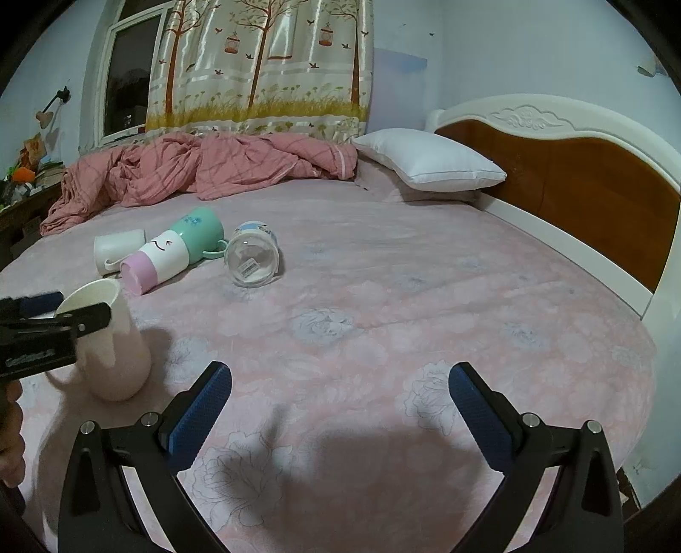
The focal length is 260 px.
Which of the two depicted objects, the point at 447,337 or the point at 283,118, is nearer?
the point at 447,337

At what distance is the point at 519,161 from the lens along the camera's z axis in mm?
714

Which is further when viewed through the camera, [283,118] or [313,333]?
[283,118]

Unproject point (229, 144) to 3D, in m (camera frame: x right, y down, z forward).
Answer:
(-0.492, -0.635, 0.967)

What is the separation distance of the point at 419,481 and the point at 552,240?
836 mm

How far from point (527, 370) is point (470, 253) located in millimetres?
342

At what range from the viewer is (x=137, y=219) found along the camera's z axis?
0.662 m

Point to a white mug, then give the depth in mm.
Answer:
(117, 251), 353 mm

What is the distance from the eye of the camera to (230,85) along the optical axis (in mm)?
963

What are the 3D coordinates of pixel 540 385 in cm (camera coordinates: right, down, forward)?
(21.7, 10.6, 20.5)

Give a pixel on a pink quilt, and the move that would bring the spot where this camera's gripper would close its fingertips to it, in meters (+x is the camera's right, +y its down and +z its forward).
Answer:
(204, 170), offset (-0.580, -0.536, 0.804)

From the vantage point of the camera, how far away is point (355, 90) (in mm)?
1062

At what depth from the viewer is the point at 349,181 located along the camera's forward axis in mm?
1160

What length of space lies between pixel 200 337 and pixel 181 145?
111.9cm

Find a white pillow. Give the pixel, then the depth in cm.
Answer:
(430, 162), 74.1 cm

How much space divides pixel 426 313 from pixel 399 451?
0.636ft

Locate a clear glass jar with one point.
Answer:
[253, 260]

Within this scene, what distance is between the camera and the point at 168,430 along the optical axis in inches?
2.27

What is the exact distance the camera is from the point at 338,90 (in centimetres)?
103.9

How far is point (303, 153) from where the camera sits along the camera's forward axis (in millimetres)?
1082

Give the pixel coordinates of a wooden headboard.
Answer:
[566, 179]

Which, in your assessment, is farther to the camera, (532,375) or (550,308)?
(550,308)
